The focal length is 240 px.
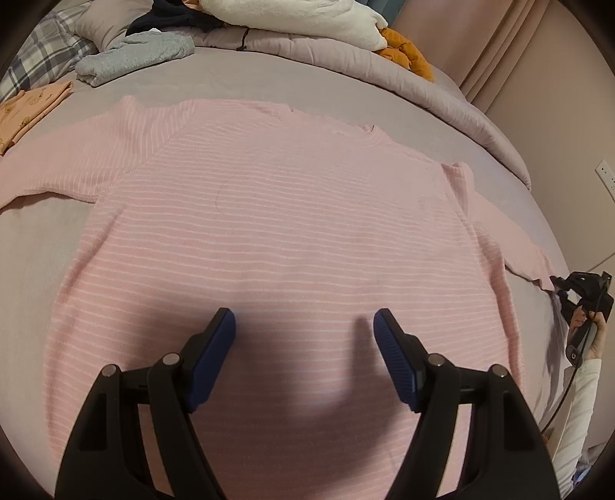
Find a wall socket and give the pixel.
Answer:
(605, 173)

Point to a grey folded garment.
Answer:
(134,57)

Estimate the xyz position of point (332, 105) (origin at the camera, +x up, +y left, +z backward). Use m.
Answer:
(0.196, -0.032, -0.269)

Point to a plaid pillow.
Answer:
[42, 57]

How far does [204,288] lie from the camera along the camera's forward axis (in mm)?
105

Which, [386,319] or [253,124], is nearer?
[386,319]

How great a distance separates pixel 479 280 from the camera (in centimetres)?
17.3

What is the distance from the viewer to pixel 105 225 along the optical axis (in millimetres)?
101

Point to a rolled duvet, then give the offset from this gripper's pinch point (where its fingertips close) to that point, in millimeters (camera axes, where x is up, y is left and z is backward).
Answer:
(441, 103), offset (392, -322, -284)

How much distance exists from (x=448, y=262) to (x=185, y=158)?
0.717 ft

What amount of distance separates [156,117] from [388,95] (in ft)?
1.455

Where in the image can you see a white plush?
[291, 15]

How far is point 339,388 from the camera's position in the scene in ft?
0.324

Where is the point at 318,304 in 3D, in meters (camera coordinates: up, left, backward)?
(-0.027, -0.005, -0.119)

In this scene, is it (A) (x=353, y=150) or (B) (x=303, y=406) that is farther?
(A) (x=353, y=150)

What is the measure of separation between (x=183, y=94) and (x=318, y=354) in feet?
0.942

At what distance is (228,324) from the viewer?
0.308ft

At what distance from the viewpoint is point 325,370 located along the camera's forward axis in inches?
4.00

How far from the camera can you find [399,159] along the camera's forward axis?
0.227 metres

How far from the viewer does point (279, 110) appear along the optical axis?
21.2 cm

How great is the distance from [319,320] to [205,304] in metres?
0.056

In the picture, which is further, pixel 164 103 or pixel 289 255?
pixel 164 103
